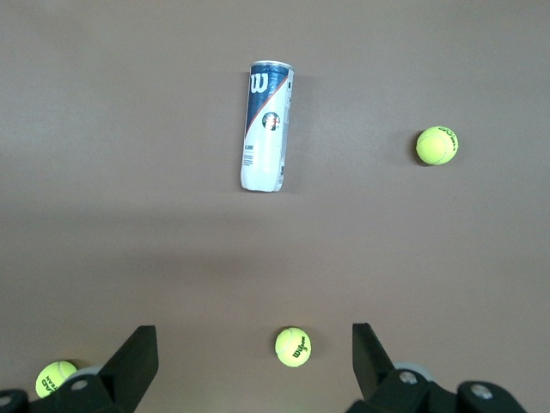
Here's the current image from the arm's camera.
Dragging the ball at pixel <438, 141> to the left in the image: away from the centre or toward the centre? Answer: toward the centre
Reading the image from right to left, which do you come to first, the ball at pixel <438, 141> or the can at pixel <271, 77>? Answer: the ball
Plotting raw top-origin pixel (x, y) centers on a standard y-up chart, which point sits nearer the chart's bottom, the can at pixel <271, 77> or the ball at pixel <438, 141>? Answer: the can
